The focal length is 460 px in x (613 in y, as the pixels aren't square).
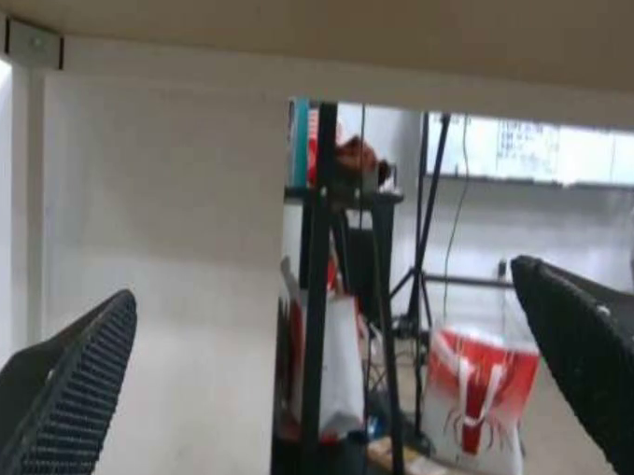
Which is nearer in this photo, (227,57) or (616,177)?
(227,57)

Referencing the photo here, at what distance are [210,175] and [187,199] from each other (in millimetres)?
54

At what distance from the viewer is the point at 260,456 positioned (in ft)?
2.819

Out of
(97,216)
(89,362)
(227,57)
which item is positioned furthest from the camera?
(97,216)

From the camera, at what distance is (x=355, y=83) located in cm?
72.9

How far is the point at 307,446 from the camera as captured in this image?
0.981m

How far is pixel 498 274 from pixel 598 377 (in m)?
3.113

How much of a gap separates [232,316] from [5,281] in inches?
17.03

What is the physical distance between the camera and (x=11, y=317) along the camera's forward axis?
75.5cm

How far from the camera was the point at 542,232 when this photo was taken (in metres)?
3.007

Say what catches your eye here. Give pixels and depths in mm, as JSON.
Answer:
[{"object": "red-and-white bag", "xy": [480, 402], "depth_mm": 1301}]

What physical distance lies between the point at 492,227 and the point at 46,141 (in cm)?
271.4

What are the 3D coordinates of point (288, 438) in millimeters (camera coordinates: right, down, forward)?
(-75, 387, 1147)

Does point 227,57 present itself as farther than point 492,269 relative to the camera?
No

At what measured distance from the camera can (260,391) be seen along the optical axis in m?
0.854

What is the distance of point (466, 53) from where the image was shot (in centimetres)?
64.9

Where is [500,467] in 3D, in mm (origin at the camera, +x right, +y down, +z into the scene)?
(512, 486, 1298)

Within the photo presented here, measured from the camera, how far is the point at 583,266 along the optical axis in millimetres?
3016
